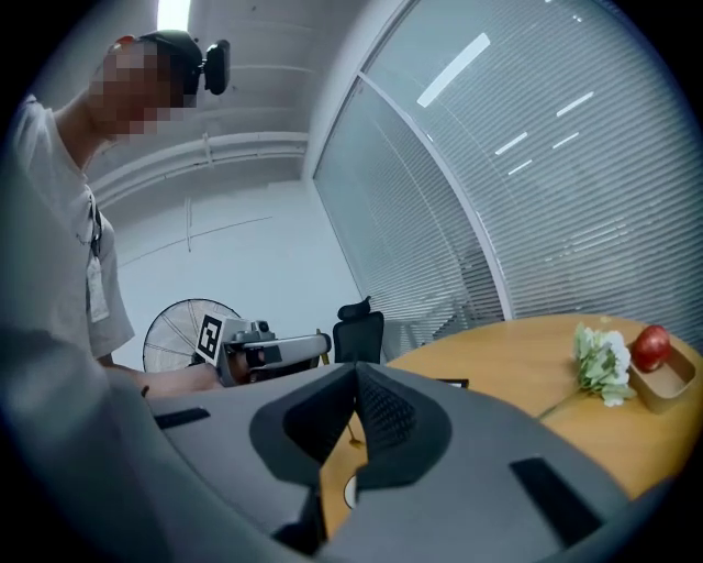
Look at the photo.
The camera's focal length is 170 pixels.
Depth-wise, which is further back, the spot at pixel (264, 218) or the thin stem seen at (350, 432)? The spot at pixel (264, 218)
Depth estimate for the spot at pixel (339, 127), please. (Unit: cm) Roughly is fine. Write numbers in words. One hundred centimetres
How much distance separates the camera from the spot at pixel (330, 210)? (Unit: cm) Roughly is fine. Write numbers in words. One hundred fifty-two centimetres
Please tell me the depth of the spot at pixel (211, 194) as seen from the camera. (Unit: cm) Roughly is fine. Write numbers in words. One hundred thirty-four centimetres
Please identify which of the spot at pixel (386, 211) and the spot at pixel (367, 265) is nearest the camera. The spot at pixel (386, 211)
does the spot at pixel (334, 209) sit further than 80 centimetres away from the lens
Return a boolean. True
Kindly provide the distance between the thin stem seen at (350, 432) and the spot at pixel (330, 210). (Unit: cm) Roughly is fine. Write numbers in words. One hundred sixty-one centimetres
